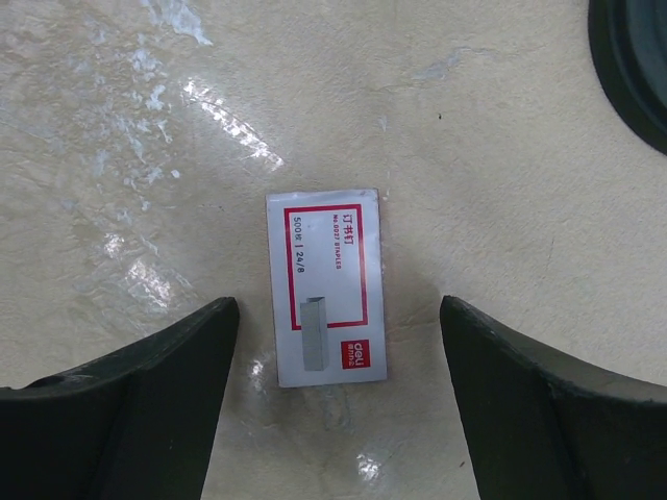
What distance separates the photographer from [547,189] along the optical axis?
15.7 cm

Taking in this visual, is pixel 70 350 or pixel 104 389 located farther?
pixel 70 350

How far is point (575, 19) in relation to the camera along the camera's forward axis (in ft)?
0.507

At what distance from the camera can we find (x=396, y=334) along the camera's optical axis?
0.157 meters

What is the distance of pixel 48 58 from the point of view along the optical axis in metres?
0.145

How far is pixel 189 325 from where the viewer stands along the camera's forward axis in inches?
4.39

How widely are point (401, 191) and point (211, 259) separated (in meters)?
0.076

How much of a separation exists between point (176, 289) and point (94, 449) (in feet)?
0.301

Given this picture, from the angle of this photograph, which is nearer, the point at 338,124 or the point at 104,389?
the point at 104,389

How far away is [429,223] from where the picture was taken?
15.6 cm

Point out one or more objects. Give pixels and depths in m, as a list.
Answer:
- white box (325, 288): 0.144 m

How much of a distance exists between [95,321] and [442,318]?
0.127m

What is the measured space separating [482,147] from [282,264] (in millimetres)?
87

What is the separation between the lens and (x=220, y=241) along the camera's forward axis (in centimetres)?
15.2

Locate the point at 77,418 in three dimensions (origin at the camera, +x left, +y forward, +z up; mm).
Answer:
(39, 60, -24)

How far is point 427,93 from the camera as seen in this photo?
0.153 m

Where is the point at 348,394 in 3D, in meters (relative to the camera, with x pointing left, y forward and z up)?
(-0.003, 0.157, -0.053)

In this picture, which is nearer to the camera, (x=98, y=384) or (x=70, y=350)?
(x=98, y=384)
